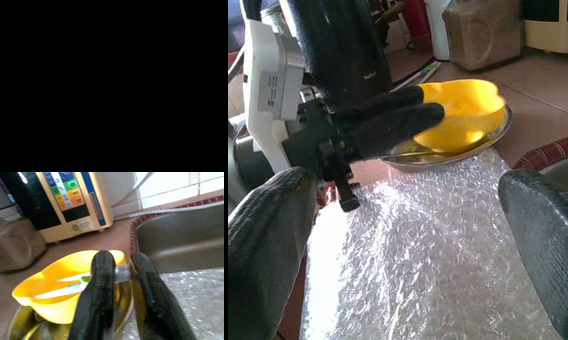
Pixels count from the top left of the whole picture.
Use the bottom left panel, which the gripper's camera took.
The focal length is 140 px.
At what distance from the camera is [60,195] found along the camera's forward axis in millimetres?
352

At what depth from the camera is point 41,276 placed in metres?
0.209

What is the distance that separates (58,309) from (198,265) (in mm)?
418

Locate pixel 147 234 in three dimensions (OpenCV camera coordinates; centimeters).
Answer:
(10.8, -6.6, 44.5)

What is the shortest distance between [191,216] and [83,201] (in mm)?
322

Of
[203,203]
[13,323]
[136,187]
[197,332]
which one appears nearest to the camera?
[197,332]

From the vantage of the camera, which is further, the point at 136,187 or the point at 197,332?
the point at 136,187

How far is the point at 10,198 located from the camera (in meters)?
0.366

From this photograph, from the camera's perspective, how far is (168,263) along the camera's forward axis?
1.501 feet

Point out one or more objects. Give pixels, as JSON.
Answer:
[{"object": "metal dish", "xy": [126, 302]}]

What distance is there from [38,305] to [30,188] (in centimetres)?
32.3

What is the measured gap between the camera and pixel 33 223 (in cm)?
39.7

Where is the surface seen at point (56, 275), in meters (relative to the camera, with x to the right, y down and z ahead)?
(-0.086, 0.031, 0.213)

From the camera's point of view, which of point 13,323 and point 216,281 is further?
point 13,323

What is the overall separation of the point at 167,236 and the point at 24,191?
0.429m

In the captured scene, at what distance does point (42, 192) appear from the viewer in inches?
13.82

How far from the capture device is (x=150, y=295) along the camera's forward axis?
0.203 feet

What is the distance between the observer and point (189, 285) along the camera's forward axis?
0.151 m
